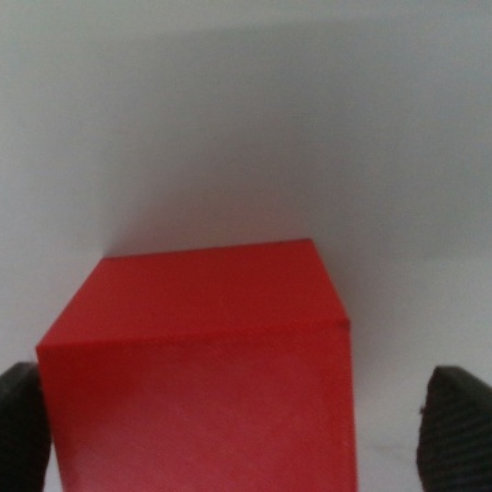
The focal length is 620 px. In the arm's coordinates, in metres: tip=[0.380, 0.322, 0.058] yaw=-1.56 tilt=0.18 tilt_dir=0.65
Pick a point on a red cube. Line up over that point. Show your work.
Red cube: at (200, 369)
Where the gripper would land: (234, 409)
Gap right in the image ≈ -0.005 m
Gap up in the image ≈ 0.014 m
Image right, in the arm's axes = (cos(yaw), sin(yaw)) = (cos(-1.56), sin(-1.56)) = (0.011, -1.000)
Image up, in the arm's axes = (-sin(yaw), cos(yaw)) = (1.000, 0.011)
Move = gap right × image right + gap up × image up = -0.005 × (0.011, -1.000) + 0.014 × (1.000, 0.011) = (0.014, 0.005) m
Goal = tip + move = (0.380, 0.322) + (0.014, 0.005) = (0.394, 0.327) m
Length of the move = √(0.014² + 0.005²) = 0.015 m
Lined up to begin with (within 0.02 m)? 0.015 < 0.02, so yes
